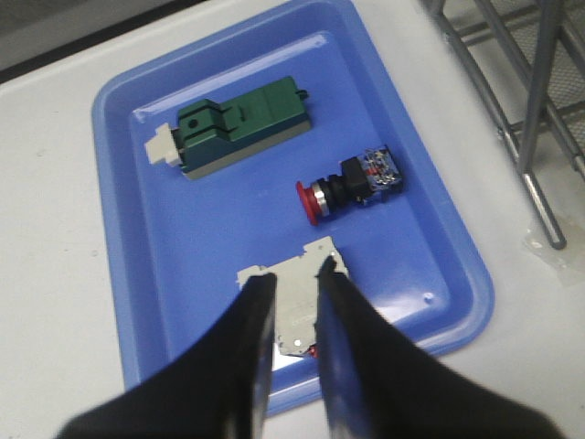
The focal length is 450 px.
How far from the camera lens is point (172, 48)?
1.548ft

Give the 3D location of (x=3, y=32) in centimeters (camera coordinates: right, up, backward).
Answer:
(-29.5, 16.9, -45.8)

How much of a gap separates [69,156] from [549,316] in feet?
1.442

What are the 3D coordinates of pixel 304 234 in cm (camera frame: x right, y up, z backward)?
(0.9, -2.9, -36.0)

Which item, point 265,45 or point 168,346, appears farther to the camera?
point 265,45

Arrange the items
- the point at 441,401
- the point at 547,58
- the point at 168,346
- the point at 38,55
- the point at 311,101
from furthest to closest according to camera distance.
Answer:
1. the point at 38,55
2. the point at 311,101
3. the point at 168,346
4. the point at 547,58
5. the point at 441,401

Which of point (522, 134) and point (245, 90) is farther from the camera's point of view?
point (245, 90)

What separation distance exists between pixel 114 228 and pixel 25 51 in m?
0.263

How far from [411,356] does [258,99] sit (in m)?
0.333

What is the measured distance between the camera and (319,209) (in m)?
0.336

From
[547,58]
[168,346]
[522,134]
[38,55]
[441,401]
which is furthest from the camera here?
[38,55]

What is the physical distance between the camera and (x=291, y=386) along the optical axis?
0.987 feet

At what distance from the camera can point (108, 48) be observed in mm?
493

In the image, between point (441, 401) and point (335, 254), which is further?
point (335, 254)

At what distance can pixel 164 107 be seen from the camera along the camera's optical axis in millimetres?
444

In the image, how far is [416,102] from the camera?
1.273 ft

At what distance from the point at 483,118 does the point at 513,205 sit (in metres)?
0.077

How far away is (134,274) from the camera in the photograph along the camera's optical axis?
1.181 feet

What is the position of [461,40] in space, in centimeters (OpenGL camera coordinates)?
(14.1, 13.3, -38.0)

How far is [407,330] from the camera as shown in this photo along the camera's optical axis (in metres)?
0.310

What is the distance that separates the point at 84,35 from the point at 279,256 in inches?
13.50

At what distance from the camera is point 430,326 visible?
303 mm

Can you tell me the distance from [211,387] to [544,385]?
0.977 feet
